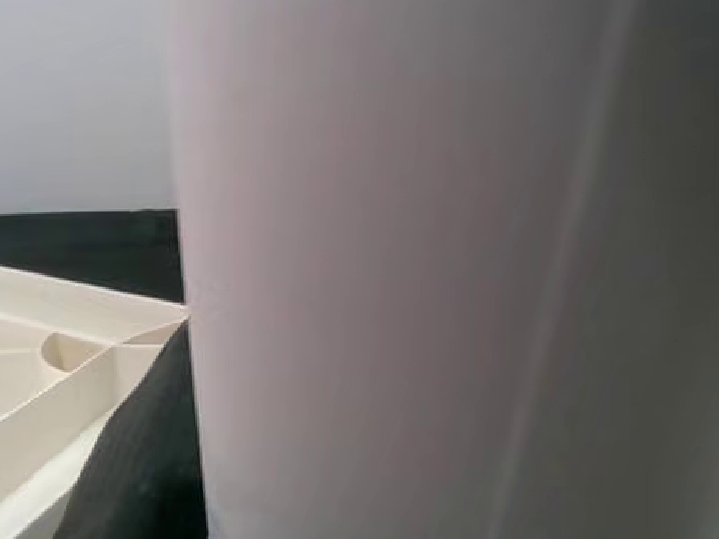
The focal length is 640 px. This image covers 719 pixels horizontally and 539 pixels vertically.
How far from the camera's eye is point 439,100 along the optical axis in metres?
0.042

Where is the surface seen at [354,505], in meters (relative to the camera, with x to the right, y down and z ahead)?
(0.000, 0.021, 0.057)

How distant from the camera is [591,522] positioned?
0.186 ft

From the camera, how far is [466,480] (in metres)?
0.054

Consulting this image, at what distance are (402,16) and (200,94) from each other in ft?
0.058

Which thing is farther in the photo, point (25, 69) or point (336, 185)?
point (25, 69)

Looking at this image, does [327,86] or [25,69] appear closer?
[327,86]

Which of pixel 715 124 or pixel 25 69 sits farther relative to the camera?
pixel 25 69

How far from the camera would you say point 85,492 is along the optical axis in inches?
2.34

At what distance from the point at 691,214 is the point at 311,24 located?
0.029m

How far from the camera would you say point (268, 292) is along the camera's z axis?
0.051 metres

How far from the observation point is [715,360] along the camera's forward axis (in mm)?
50

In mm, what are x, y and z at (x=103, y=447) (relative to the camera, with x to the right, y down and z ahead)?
(-26, 18, 63)

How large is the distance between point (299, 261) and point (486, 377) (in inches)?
0.67

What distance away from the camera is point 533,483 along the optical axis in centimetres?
5.4

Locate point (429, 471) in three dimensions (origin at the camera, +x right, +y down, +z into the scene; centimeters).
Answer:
(0.6, 1.7, 5.4)

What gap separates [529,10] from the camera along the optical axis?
0.039 meters

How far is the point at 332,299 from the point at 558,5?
0.085ft

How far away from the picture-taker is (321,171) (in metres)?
0.046
